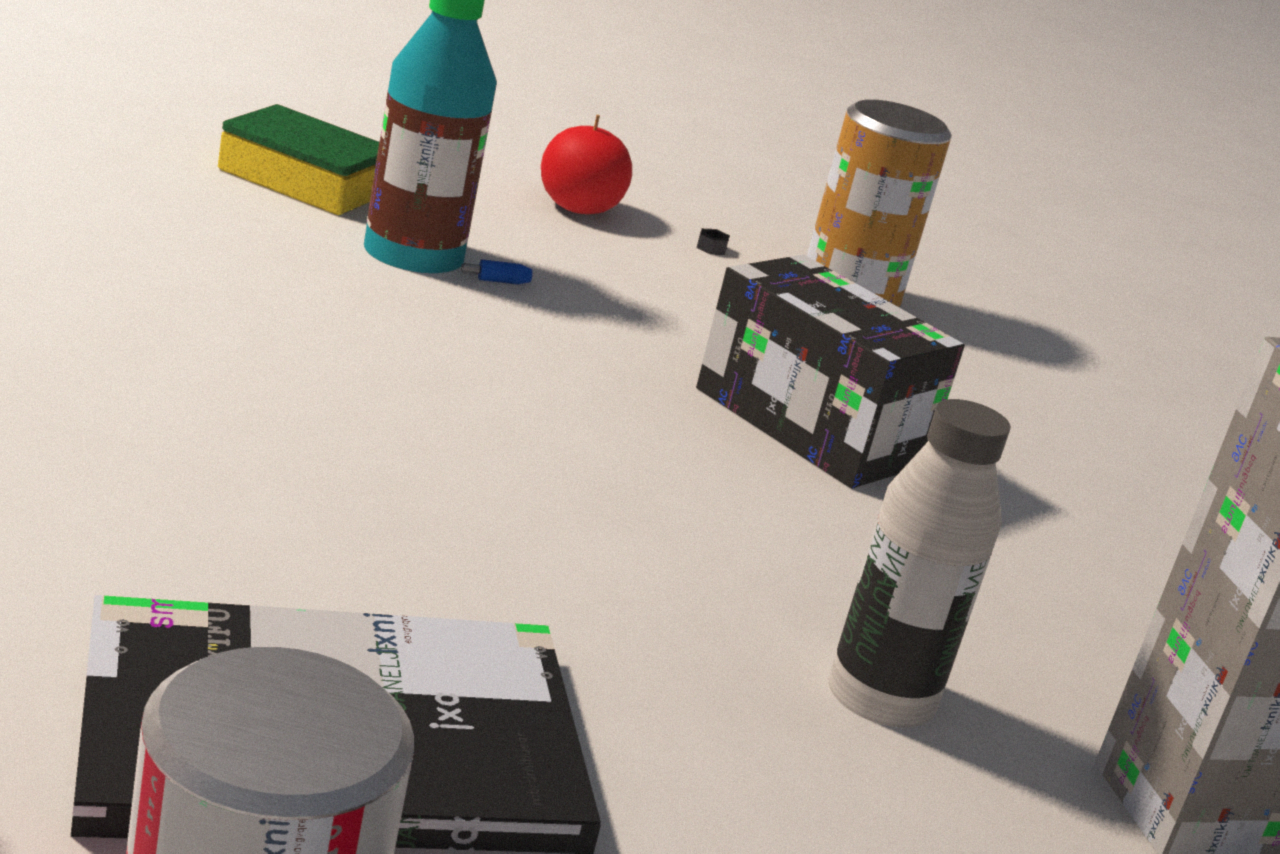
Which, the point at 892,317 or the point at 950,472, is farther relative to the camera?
the point at 892,317

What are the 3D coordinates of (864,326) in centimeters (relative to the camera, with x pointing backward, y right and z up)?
(-95.5, 11.5, 5.1)

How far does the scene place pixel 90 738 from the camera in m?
0.635

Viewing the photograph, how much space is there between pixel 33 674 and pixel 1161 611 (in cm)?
43.2

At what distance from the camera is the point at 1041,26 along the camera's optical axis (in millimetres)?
2044

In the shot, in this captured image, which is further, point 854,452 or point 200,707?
point 854,452

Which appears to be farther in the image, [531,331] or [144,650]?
[531,331]

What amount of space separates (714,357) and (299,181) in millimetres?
299

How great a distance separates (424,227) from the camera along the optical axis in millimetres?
1069

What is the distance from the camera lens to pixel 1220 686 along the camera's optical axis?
700 mm

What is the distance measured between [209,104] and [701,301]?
37.7 cm

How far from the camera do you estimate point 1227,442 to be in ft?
2.317

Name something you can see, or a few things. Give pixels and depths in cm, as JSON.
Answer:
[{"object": "bottle", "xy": [432, 143], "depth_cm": 104.6}, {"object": "sponge", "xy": [300, 157], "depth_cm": 112.7}]

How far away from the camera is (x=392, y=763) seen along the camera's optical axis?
19.89 inches

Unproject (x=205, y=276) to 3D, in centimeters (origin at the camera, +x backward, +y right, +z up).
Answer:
(-101.5, -23.6, 8.2)

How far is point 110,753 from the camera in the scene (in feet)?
2.068

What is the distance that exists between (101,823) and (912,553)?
321 mm

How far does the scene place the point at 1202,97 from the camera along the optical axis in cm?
190.6
